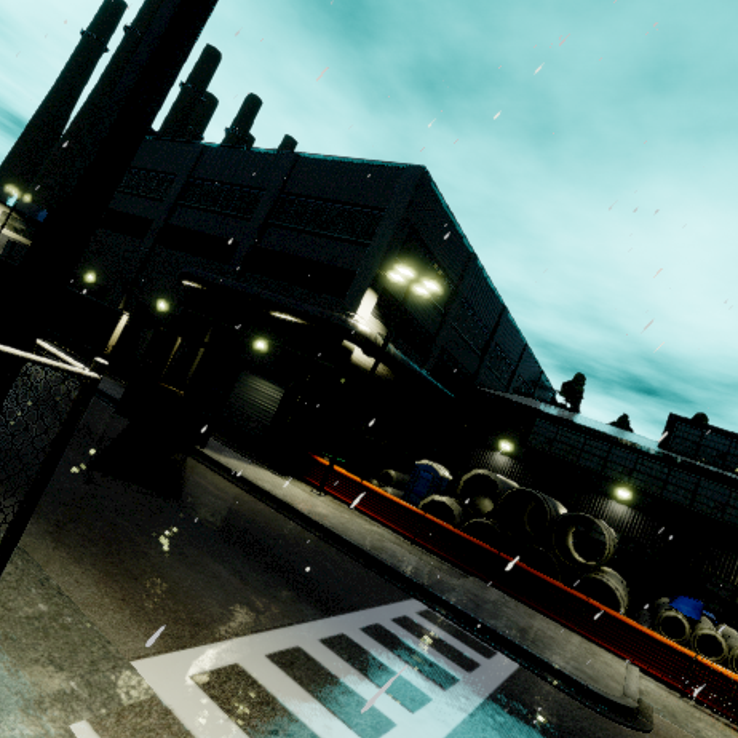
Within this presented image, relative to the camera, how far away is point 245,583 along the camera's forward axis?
31.0ft

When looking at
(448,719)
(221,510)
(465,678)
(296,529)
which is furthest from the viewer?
(296,529)

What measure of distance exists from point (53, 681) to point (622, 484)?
24.6m

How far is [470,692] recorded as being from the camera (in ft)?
29.6

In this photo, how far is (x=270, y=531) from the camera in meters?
13.4

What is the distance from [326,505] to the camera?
734 inches

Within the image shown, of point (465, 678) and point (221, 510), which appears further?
point (221, 510)

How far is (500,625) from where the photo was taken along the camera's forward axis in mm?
13032

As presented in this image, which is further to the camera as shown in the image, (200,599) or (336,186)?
(336,186)

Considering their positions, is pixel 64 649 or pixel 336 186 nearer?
pixel 64 649

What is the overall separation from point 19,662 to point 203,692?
194cm

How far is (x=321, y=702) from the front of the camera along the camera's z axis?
22.3 feet

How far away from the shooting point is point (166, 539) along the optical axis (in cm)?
994

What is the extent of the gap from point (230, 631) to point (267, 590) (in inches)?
81.5

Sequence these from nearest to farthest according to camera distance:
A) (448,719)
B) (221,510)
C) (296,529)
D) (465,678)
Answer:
(448,719), (465,678), (221,510), (296,529)

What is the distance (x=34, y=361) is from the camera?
2538mm

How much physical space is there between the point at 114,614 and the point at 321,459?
603 inches

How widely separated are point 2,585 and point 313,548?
825cm

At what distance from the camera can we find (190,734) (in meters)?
5.25

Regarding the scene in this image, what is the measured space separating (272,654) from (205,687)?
1.52 m

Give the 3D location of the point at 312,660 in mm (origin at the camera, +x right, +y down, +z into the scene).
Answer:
(-838, 4380, 7751)

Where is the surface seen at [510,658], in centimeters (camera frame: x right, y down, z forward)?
(325, 661, 1165)

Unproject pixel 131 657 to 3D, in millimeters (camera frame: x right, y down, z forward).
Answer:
(-2742, 3345, 6041)
